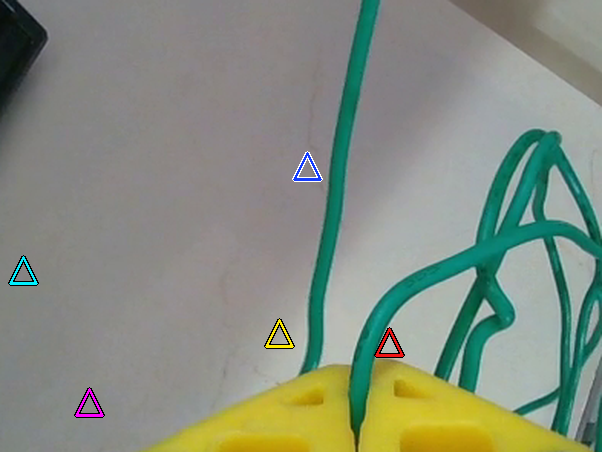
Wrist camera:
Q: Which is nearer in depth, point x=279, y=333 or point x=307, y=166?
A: point x=279, y=333
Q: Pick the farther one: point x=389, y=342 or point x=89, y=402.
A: point x=389, y=342
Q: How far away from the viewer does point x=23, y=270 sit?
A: approximately 39.0 cm
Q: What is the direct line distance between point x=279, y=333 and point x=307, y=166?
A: approximately 13.8 cm
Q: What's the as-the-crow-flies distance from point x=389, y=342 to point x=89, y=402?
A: approximately 19.4 cm
